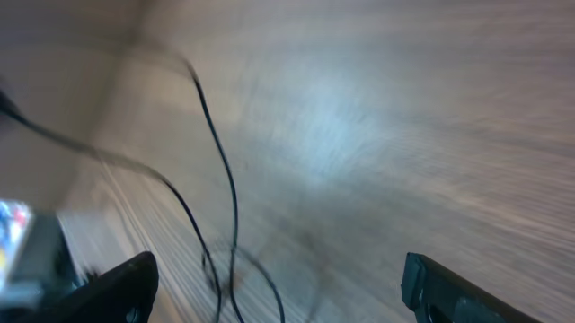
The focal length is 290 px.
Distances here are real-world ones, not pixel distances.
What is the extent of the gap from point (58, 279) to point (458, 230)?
249.2cm

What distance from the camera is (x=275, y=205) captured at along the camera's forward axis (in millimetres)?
297

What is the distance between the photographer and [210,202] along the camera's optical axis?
14.44 inches

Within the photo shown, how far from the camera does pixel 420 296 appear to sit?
8.6 centimetres

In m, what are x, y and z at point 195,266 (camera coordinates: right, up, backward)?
(-0.109, -0.129, -0.355)

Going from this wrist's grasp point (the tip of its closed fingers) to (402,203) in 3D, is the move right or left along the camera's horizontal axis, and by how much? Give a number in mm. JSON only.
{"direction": "right", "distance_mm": 88}

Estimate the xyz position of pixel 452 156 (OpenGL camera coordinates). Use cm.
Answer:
(11.7, 0.3, -20.3)

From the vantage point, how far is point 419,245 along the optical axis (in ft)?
0.663

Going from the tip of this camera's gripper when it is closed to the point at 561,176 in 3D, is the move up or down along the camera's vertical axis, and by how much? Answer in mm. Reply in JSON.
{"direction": "up", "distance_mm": 26}

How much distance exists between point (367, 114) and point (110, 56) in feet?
2.680

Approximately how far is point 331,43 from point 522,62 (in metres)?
0.166

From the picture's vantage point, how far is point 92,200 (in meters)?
0.656

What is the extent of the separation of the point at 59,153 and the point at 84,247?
13.37 inches

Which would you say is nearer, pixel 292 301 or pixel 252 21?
pixel 292 301

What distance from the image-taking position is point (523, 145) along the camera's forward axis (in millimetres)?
178

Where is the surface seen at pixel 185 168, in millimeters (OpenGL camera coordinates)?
(-146, -11, -428)

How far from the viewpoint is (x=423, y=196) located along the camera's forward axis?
208mm

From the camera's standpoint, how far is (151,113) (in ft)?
1.841

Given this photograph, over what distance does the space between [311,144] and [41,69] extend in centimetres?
78.8

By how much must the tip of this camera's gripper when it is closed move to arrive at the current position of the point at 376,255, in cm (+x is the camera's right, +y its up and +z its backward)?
(7.0, -3.7, -12.4)

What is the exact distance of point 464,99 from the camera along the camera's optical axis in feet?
0.677

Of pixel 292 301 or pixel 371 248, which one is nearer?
pixel 371 248

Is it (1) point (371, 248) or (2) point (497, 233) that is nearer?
(2) point (497, 233)

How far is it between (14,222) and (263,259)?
2027mm

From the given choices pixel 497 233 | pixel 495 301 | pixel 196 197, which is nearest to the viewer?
pixel 495 301

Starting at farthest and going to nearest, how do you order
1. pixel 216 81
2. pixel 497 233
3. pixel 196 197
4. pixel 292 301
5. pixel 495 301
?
pixel 216 81
pixel 196 197
pixel 292 301
pixel 497 233
pixel 495 301

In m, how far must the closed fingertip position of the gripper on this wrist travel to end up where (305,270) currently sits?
0.173
